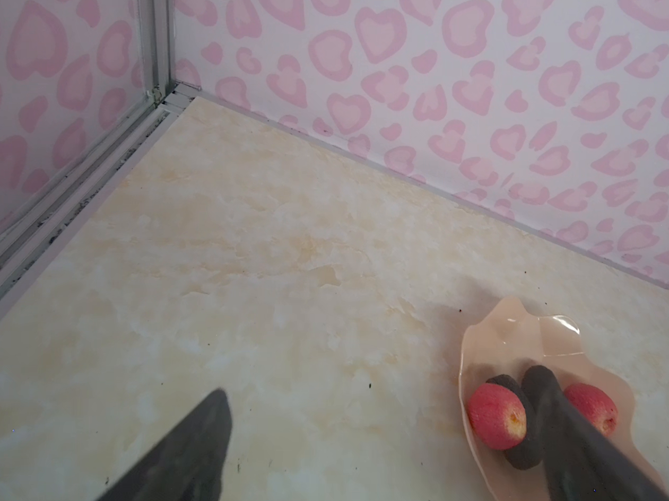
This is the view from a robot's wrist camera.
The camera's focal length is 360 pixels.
Width-wise, the red apple seen at (495, 407) comes in at 0.052 metres.
The scene depth at the red apple seen at (495, 407) is 0.340 metres.
